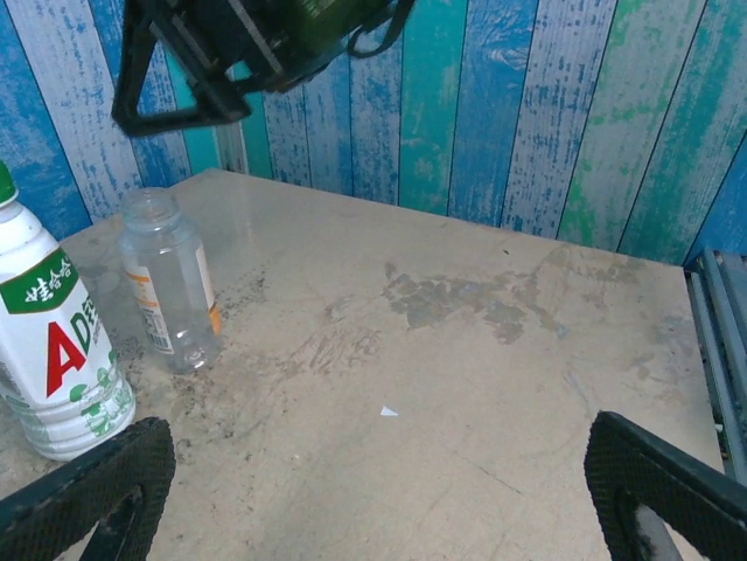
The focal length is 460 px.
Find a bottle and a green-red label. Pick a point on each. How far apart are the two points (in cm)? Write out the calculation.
Bottle: pixel (159, 242), depth ~ 31.8 cm
Green-red label: pixel (44, 285), depth ~ 24.8 cm
Difference in the image plane ~ 4.3 cm
Depth difference = 31.8 - 24.8 = 7.0 cm
Distance = sqrt(difference in the image plane**2 + depth difference**2) = sqrt(4.3**2 + 7.0**2) = 8.2 cm
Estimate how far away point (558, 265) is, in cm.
53.4
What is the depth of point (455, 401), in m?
0.363
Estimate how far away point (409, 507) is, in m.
0.291
